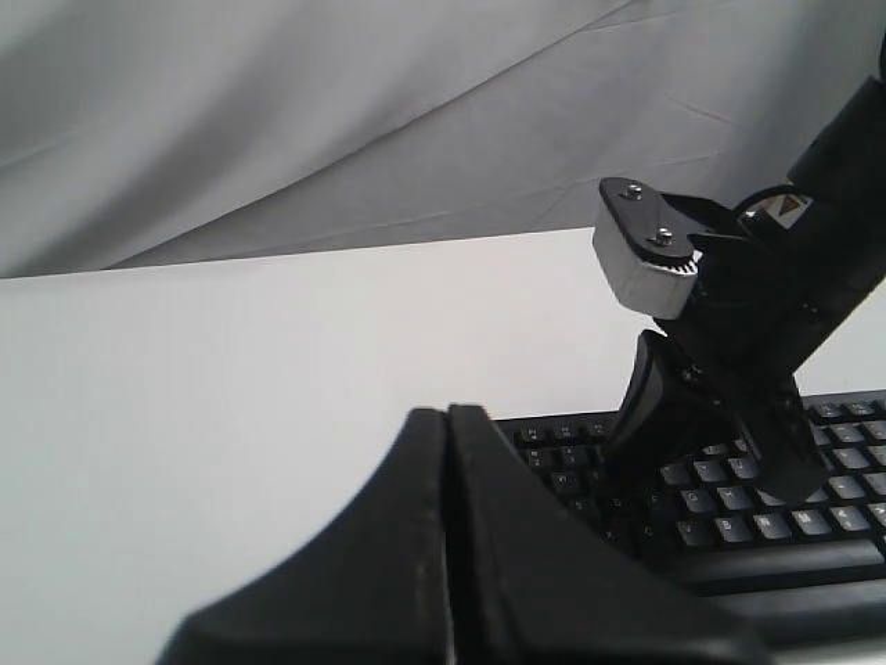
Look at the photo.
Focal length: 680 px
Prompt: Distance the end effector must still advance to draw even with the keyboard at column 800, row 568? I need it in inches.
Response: around 5.9 inches

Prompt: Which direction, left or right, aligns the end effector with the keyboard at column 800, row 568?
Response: right

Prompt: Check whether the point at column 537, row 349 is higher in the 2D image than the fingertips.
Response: yes

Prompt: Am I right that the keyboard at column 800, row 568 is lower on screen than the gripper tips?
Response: yes

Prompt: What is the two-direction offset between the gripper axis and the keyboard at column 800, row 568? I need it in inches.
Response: right 6.4 inches, down 5.9 inches

